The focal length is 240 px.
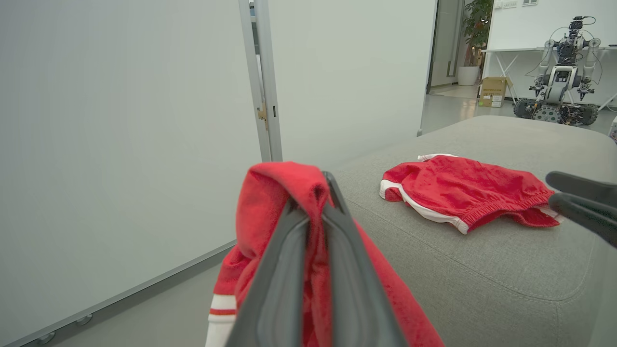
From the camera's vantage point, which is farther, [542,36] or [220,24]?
[542,36]

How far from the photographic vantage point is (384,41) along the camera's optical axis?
38.55 inches

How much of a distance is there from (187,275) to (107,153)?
45.6 cm

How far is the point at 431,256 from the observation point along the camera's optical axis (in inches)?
15.04

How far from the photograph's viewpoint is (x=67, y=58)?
0.438 m

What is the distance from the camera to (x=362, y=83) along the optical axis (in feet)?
3.178

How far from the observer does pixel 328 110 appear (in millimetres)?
898

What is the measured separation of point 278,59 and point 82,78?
1.567ft

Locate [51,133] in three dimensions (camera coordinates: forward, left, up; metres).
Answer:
(0.454, 0.527, 0.067)

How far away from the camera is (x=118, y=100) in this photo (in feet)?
1.675

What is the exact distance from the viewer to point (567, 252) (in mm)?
327

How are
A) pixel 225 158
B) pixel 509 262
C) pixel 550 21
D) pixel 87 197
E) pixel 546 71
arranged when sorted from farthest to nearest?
pixel 550 21, pixel 546 71, pixel 225 158, pixel 87 197, pixel 509 262

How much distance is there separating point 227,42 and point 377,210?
1.864ft

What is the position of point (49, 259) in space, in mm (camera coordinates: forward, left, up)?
(502, 594, -213)

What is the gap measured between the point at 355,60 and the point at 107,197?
2.934ft

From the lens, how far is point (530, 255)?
0.329 meters

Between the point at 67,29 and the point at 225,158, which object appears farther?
the point at 225,158

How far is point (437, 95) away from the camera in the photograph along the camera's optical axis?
3650 mm

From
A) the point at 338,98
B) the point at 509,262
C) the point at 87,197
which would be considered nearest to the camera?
the point at 509,262

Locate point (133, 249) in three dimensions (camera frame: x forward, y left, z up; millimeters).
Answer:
(613, 468, -224)

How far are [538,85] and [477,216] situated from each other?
2.535m

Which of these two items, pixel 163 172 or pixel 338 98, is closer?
pixel 163 172

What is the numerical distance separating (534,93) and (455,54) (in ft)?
6.394
